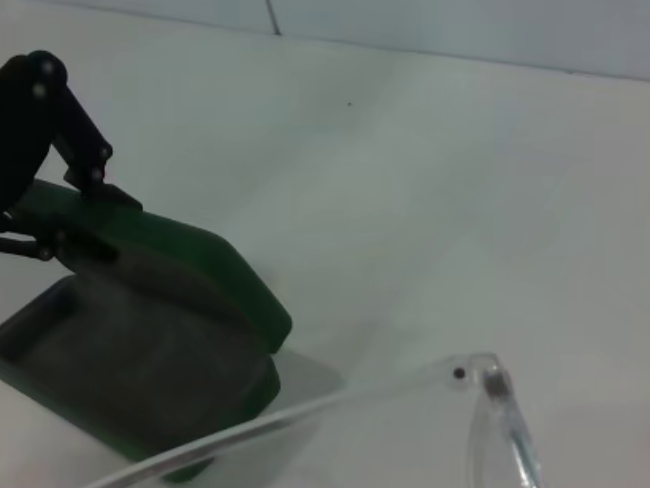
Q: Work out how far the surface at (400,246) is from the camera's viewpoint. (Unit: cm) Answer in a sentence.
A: Relative to the camera, the surface at (400,246) sits at a depth of 53.9 centimeters.
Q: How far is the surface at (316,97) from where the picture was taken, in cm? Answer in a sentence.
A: In this image, the depth of the surface at (316,97) is roughly 69.6 centimeters.
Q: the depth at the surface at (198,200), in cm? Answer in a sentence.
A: The depth of the surface at (198,200) is 62.0 centimeters.
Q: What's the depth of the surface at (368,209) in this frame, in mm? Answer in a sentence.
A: In this image, the depth of the surface at (368,209) is roughly 573 millimeters.
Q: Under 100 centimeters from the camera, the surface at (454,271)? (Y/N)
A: Y
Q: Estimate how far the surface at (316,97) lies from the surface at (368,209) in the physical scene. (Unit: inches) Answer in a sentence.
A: The vector from the surface at (368,209) to the surface at (316,97) has a length of 6.0 inches.
